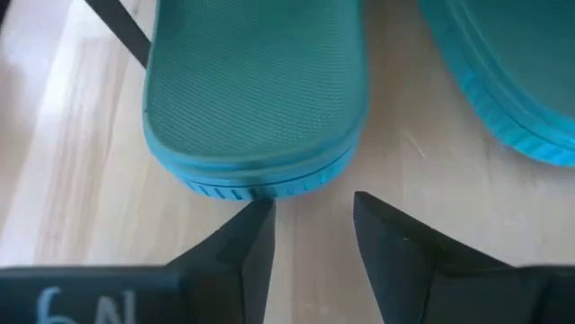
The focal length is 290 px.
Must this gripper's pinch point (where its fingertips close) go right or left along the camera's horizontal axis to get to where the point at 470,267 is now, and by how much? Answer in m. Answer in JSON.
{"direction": "right", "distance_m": 0.026}

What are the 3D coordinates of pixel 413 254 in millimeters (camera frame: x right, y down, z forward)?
(29, 21, 66)

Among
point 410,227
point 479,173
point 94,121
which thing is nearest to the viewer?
point 410,227

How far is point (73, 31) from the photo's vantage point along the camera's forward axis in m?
0.184

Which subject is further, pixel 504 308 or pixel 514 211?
pixel 514 211

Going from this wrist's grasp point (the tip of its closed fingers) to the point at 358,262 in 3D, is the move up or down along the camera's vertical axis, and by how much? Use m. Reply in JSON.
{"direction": "down", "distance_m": 0.023}

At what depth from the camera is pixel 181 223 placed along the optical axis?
0.137 meters

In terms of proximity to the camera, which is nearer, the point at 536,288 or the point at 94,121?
the point at 536,288

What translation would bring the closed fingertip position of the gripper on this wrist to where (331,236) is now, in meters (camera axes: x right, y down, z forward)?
(0.009, 0.014, 0.018)

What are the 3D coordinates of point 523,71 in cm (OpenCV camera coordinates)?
(8.8, -3.4, 10.7)

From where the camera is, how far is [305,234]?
0.129 meters

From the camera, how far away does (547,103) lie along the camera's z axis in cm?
10.2

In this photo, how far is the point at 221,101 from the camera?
10.9cm

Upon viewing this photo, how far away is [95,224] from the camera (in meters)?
0.143

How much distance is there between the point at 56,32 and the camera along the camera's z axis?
185 millimetres

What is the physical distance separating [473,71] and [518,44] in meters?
0.017

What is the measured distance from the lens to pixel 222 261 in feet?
0.197

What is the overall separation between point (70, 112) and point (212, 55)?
0.107 metres

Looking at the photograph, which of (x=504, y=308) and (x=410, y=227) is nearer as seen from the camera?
(x=504, y=308)

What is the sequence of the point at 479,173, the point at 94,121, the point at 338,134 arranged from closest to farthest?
1. the point at 338,134
2. the point at 479,173
3. the point at 94,121

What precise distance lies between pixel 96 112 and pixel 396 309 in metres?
0.176

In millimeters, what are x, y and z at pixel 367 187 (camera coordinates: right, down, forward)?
(36, 11, 132)

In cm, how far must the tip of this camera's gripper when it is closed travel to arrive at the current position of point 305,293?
3.9

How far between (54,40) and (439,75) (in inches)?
9.08

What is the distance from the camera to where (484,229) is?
0.396ft

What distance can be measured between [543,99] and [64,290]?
0.463ft
